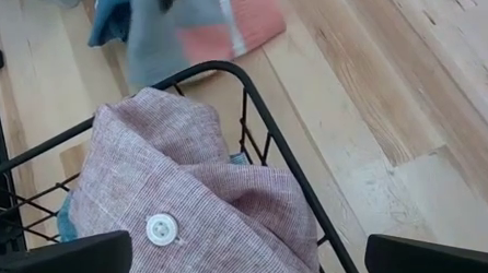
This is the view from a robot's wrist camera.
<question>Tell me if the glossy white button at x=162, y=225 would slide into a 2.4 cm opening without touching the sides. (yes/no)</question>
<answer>yes</answer>
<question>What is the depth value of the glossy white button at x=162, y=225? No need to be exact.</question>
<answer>approx. 14 cm</answer>
